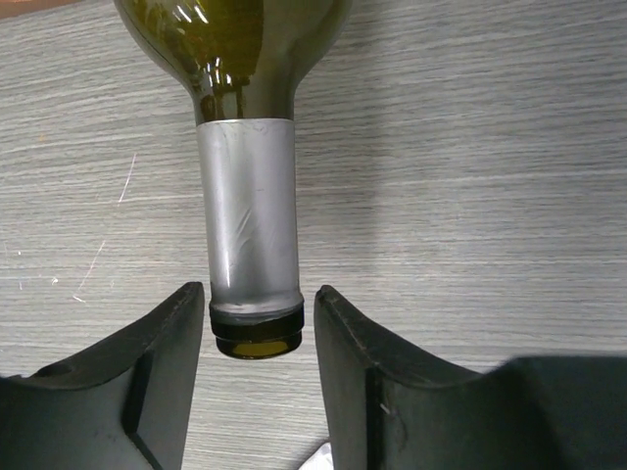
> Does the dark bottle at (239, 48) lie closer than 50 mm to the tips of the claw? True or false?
False.
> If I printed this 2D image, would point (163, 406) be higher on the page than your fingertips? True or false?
False.
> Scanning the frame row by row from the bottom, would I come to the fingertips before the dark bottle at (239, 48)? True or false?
True.
